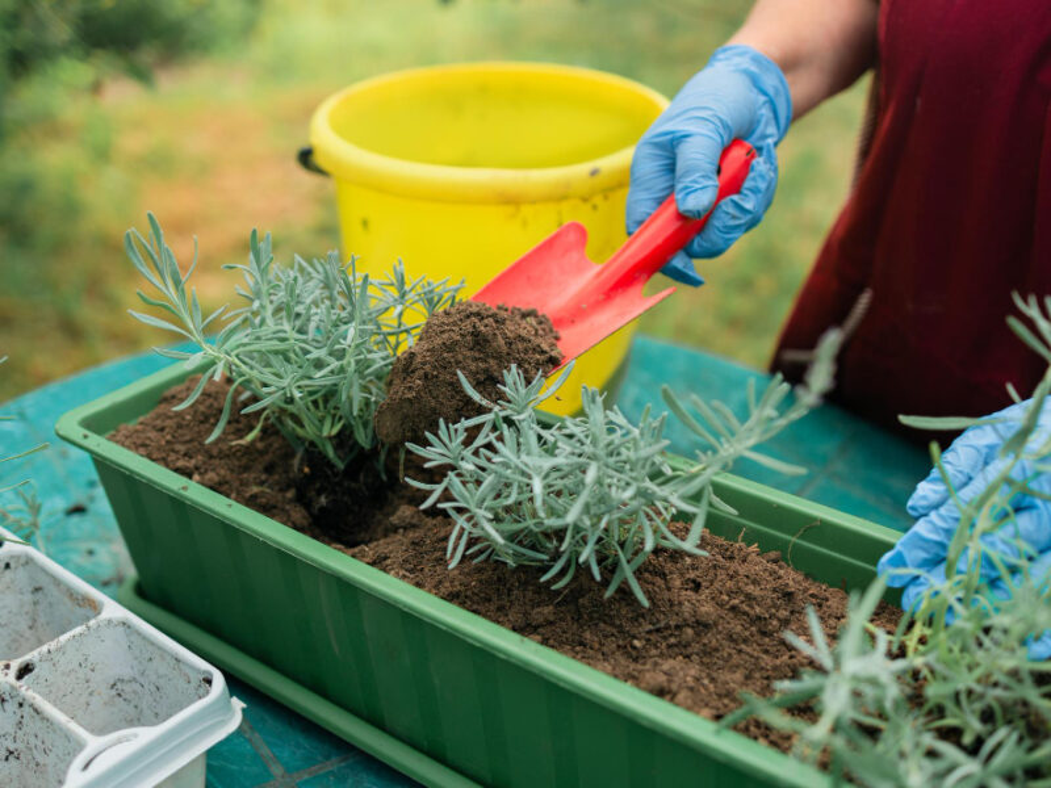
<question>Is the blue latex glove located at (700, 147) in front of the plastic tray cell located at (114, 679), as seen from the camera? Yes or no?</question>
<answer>No</answer>
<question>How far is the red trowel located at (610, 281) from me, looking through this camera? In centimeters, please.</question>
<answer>85.1</answer>
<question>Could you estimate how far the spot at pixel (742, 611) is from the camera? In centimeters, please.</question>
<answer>69.3</answer>
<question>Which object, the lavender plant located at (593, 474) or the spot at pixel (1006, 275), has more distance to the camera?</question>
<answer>spot at pixel (1006, 275)</answer>
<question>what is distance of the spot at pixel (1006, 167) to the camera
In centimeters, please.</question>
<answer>94.2</answer>
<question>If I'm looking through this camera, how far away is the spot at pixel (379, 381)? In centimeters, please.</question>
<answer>77.1</answer>
